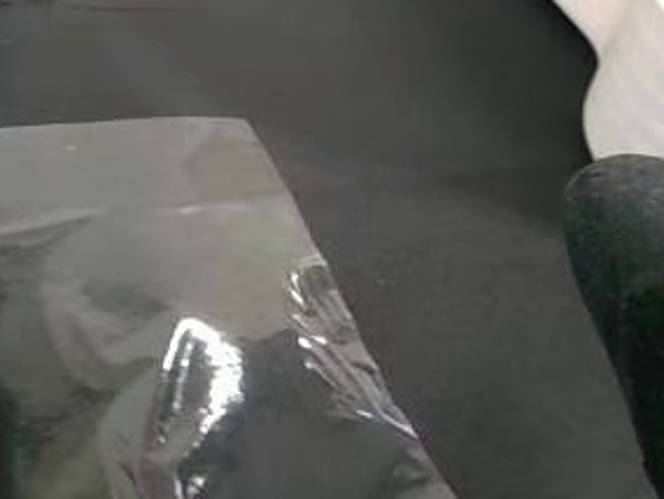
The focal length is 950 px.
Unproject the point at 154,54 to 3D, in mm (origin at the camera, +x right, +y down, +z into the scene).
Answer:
(-35, -39, 185)

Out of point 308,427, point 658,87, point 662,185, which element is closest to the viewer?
point 662,185

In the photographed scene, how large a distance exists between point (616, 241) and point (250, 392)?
0.166 ft

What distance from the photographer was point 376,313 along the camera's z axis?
0.510 feet

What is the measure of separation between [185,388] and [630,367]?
0.175 feet

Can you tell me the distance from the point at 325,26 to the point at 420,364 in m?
0.08

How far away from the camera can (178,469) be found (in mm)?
113

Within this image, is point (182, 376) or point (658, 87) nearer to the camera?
point (182, 376)

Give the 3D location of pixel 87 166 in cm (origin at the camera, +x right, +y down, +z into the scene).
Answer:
(-3.9, -1.3, 14.9)

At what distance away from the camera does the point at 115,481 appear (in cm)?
11.1

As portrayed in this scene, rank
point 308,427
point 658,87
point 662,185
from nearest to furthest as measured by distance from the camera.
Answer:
point 662,185 → point 308,427 → point 658,87

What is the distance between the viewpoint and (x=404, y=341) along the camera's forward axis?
15.2 cm

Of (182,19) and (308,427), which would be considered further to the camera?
(182,19)

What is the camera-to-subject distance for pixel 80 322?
0.405 ft

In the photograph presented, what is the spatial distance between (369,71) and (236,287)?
74mm

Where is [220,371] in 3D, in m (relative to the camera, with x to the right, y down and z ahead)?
(-0.014, 0.015, 0.123)

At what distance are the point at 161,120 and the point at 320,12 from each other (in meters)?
0.06

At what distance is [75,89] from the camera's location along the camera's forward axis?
0.17 m

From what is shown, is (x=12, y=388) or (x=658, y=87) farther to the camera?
(x=658, y=87)

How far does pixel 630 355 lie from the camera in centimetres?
9.3

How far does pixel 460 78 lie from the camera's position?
194 millimetres

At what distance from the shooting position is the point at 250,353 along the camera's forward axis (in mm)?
126

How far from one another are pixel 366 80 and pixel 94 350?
9.1 centimetres
